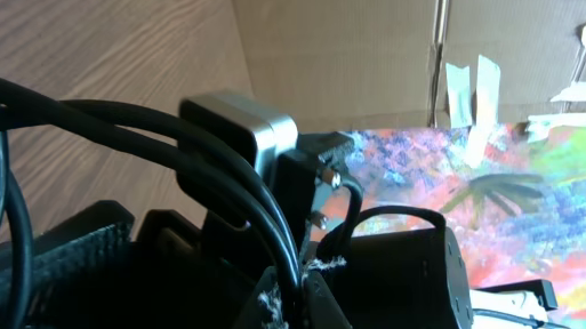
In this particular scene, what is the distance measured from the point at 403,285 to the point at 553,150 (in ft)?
3.353

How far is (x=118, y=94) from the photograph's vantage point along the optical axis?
1.286ft

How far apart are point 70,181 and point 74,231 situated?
0.715 ft

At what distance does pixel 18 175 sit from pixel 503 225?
126.8 cm

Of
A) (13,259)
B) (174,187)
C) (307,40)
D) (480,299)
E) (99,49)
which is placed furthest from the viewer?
(307,40)

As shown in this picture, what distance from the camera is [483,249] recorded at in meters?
1.258

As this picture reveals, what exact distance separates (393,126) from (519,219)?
1.840 feet

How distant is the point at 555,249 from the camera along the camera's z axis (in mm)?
1229

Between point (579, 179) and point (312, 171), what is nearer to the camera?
point (312, 171)

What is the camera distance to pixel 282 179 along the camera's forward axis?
12.6 centimetres

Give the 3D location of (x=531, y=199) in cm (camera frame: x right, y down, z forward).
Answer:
(71.2, 10.4, 109.1)

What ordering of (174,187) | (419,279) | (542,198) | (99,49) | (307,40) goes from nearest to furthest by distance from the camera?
(419,279) < (99,49) < (174,187) < (307,40) < (542,198)

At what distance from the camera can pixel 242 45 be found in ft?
2.776

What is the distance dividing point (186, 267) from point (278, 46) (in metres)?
0.761

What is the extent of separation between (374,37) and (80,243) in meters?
0.785

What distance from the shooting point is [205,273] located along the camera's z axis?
0.144 metres

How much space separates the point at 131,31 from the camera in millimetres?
418

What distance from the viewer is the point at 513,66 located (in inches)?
32.16

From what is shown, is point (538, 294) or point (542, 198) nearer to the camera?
point (538, 294)

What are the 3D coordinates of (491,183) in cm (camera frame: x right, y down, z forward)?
(57.7, 5.4, 106.6)

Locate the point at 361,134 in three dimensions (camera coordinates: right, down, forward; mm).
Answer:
(186, -83, 1007)

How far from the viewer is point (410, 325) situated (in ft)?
0.588

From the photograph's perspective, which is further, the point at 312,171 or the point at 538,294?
the point at 538,294
